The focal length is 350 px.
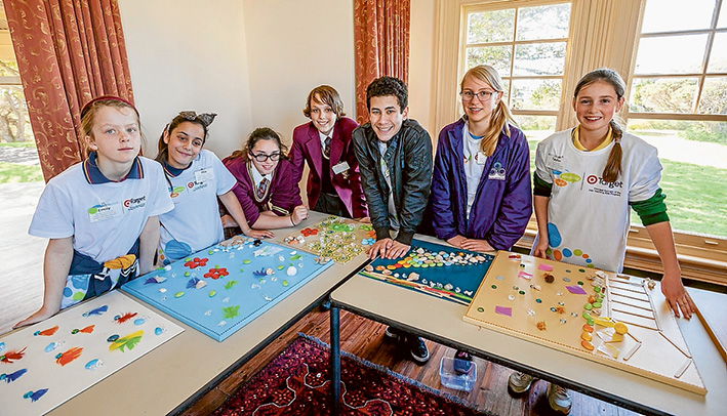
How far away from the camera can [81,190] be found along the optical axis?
3.94 feet

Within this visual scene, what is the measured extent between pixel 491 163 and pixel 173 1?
8.94ft

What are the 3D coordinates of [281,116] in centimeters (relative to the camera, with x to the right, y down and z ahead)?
(-82, -91, 352)

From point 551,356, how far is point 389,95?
1.19 m

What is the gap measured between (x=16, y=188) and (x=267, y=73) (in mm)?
2187

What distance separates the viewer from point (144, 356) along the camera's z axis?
947 millimetres

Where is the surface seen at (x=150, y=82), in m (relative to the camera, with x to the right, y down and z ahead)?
(-1.60, -0.94, 2.65)

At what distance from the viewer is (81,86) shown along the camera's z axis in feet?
7.23

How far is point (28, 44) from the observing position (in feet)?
6.60

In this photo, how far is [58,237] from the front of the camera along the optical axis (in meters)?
1.17

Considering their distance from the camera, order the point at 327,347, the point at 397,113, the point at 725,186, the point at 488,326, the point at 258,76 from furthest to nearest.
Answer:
1. the point at 258,76
2. the point at 725,186
3. the point at 327,347
4. the point at 397,113
5. the point at 488,326

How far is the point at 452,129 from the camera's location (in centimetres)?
168

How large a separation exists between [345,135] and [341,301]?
1362 mm

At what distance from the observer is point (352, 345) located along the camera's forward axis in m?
2.13

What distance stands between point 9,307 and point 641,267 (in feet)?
15.1

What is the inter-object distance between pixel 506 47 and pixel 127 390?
3112mm

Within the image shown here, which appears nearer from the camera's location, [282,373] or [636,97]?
[282,373]

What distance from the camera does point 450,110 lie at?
3.01 meters

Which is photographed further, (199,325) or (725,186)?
(725,186)

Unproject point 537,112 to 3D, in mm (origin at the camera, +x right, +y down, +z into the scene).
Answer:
(1382, -760, 2805)

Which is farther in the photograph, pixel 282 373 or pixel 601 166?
pixel 282 373

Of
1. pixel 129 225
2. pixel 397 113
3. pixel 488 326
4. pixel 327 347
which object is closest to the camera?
pixel 488 326

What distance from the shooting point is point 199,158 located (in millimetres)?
1720
